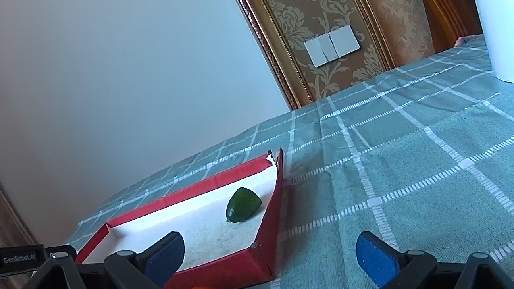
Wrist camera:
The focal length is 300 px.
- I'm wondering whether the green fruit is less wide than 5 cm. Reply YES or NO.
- YES
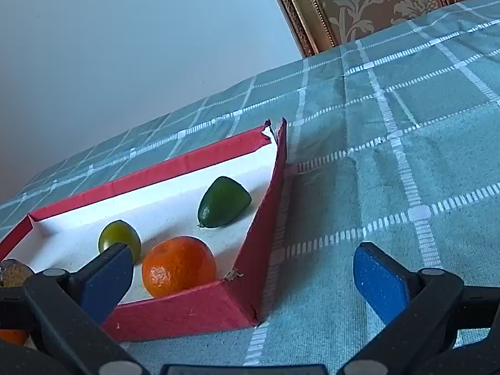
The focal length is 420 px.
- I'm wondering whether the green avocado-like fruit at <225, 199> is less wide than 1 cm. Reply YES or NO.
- NO
